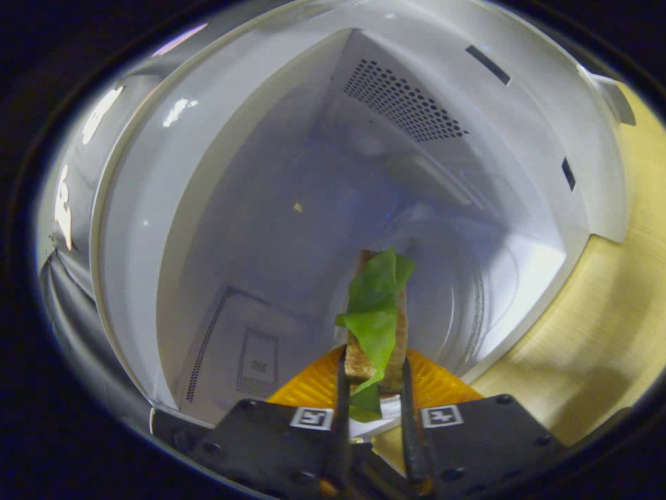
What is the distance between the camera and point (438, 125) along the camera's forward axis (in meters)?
0.082

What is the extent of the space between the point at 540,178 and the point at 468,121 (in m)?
0.046

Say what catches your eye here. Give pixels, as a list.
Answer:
- food [375,320]

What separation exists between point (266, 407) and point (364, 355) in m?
0.059

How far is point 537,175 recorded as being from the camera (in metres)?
0.062

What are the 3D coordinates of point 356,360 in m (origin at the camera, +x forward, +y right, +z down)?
(0.101, 0.010, 0.064)

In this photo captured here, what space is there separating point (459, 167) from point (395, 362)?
0.437 ft

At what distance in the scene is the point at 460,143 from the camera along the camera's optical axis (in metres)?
0.084

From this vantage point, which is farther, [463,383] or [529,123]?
[463,383]

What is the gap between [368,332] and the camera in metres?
0.100

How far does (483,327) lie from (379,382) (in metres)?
0.082

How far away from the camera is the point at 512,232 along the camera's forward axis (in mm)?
130

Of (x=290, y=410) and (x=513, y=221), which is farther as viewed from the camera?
(x=513, y=221)

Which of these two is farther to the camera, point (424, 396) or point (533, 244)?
point (533, 244)

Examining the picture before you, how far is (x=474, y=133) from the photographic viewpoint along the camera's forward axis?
68 millimetres

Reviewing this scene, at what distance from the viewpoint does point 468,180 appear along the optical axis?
0.377 ft

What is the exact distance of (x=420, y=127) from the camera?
9.6cm

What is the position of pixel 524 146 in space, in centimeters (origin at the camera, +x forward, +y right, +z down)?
(5.5, 7.5, -5.0)
